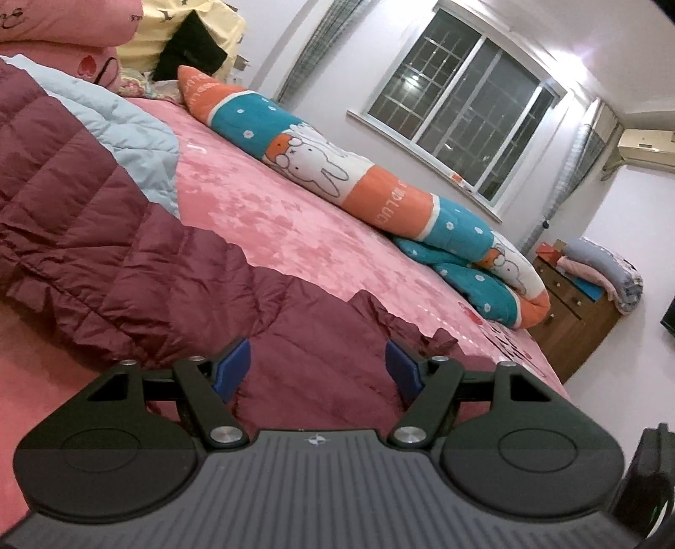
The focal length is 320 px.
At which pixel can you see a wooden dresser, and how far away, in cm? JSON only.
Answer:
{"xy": [573, 308], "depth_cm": 135.4}

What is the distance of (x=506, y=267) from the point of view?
34.93 inches

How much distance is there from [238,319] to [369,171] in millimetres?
761

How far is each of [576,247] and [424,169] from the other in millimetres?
1259

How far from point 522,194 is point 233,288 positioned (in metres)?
2.55

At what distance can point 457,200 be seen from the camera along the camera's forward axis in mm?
2208

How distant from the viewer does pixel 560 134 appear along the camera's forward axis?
69.91 inches

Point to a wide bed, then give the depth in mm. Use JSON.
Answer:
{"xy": [295, 220], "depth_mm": 574}

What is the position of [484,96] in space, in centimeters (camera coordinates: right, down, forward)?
(135.7, -141.9, 195.7)

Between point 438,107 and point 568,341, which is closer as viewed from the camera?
point 568,341

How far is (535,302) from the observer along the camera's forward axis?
0.87 meters

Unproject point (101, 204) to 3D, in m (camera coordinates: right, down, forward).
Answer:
(-0.159, -0.050, 0.185)

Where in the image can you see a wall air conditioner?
(645, 148)

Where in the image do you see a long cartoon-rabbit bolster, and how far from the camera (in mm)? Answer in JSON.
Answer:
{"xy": [337, 168], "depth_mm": 868}

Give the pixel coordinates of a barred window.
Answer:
(459, 105)

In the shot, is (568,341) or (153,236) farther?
(568,341)

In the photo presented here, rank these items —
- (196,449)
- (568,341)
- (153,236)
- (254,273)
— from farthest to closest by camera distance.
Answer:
(568,341)
(254,273)
(153,236)
(196,449)

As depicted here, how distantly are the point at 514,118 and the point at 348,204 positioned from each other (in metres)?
2.15

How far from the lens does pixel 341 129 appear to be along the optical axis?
2.19 m

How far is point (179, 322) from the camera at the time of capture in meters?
0.20

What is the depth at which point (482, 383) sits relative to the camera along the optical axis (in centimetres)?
8.2

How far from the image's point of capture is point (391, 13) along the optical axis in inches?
69.88
